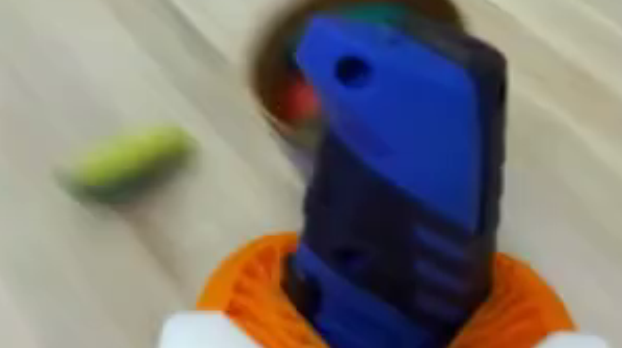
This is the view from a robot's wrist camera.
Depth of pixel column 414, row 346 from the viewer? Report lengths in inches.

Its depth is about 6.2 inches.

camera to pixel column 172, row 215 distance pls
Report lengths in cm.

Looks like 55.9 centimeters.

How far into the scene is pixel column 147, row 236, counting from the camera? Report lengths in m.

Pixel column 147, row 236 sits about 0.553 meters away.

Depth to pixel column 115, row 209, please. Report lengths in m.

0.572 meters or so.

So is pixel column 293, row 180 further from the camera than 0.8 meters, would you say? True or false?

False

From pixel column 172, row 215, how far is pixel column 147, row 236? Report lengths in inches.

It comes to 0.9 inches.

